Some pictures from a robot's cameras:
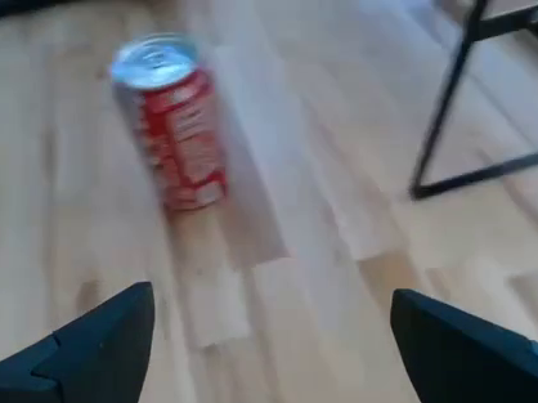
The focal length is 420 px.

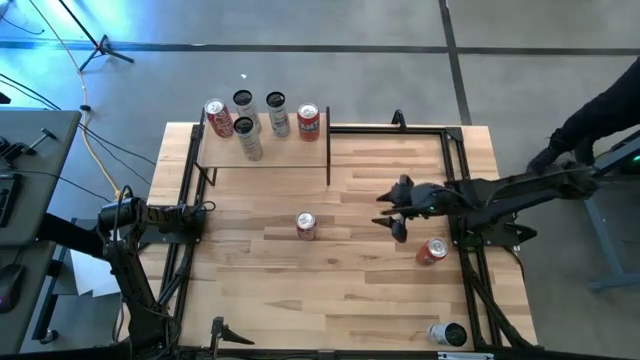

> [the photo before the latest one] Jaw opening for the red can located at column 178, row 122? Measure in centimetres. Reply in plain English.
My estimate is 5.9 centimeters.
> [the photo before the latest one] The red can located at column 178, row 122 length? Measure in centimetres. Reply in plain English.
That's around 12.9 centimeters.
